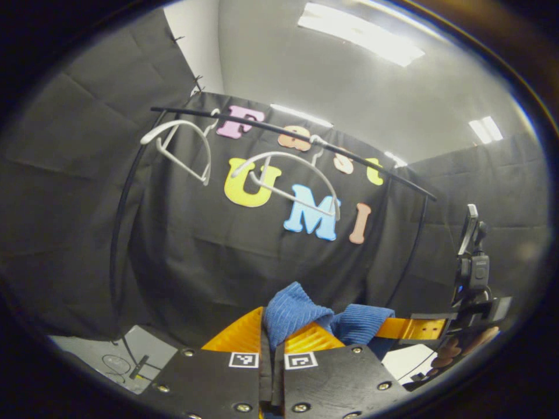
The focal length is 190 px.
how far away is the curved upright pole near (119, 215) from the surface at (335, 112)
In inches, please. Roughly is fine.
around 115 inches
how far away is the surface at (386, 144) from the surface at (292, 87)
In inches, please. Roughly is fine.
around 72 inches
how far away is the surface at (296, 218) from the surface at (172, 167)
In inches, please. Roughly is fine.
around 32 inches
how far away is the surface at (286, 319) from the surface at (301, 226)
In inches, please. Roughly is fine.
around 37 inches
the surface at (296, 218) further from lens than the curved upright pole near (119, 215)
yes
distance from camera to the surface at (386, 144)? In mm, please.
around 2582 millimeters
